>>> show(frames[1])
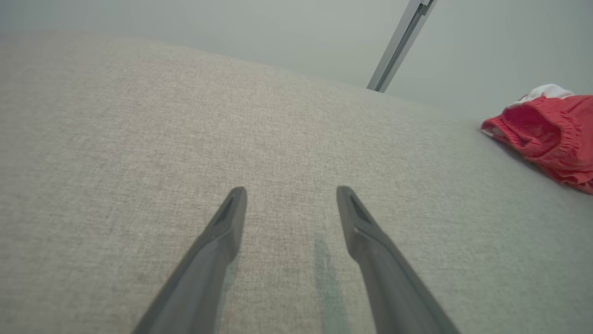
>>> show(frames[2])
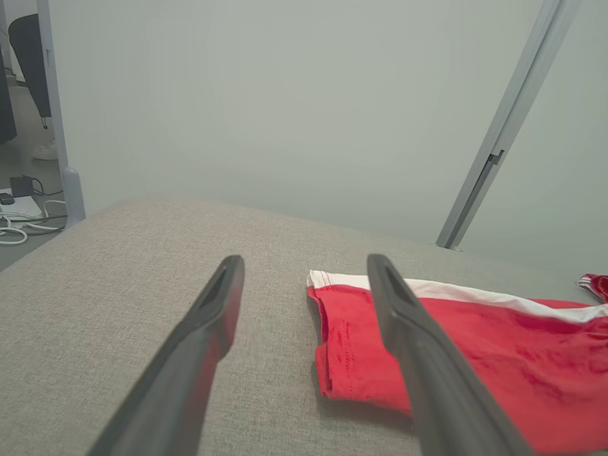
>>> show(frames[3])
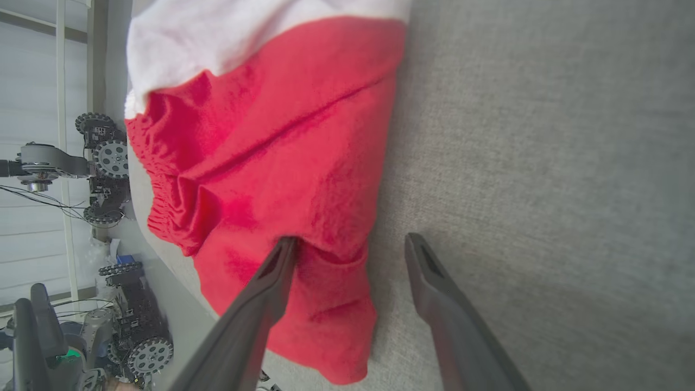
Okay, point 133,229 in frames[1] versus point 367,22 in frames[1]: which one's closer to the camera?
Point 133,229 in frames[1].

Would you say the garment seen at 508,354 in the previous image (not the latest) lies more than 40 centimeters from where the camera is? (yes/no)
No.

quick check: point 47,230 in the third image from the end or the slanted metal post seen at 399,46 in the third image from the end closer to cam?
Point 47,230 in the third image from the end.

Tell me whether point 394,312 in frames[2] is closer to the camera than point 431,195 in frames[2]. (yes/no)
Yes.

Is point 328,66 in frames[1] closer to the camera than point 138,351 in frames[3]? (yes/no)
Yes.

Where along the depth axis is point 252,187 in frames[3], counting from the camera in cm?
About 11.6 centimeters.

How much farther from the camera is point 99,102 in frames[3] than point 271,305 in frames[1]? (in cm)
152.4 centimeters.

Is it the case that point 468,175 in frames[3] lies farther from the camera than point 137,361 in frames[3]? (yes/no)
No.

